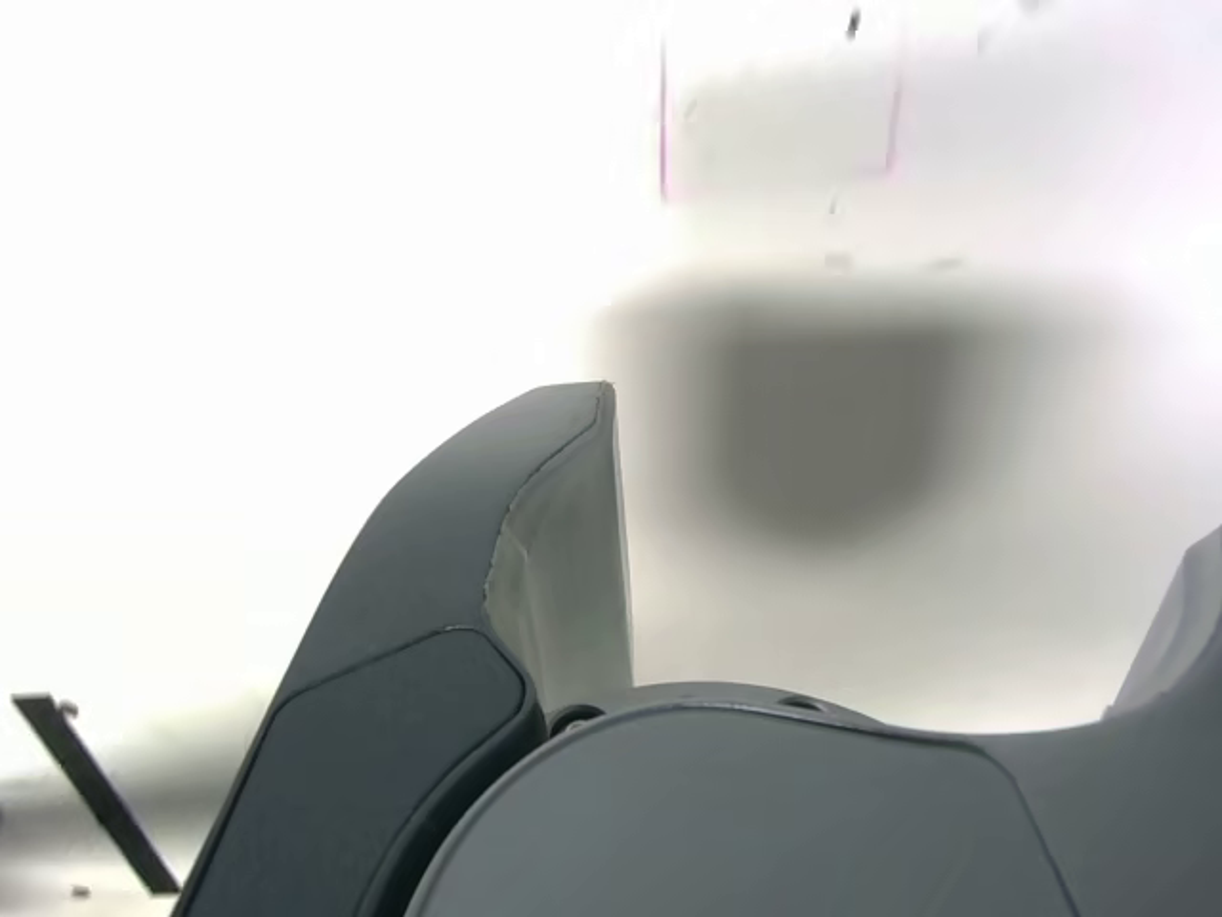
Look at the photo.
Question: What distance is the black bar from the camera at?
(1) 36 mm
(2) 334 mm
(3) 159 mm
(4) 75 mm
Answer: 2

